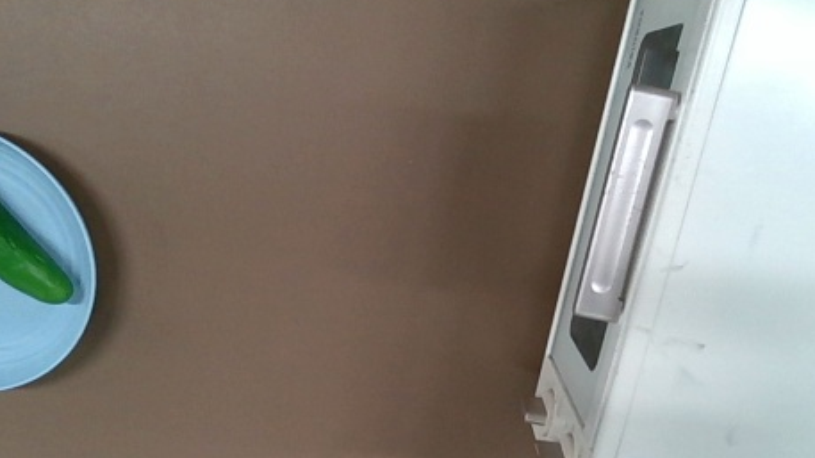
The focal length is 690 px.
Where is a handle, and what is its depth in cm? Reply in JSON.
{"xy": [650, 107], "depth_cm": 37.1}
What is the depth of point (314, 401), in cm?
61.7
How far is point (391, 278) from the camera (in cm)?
58.8
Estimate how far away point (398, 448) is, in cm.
63.3
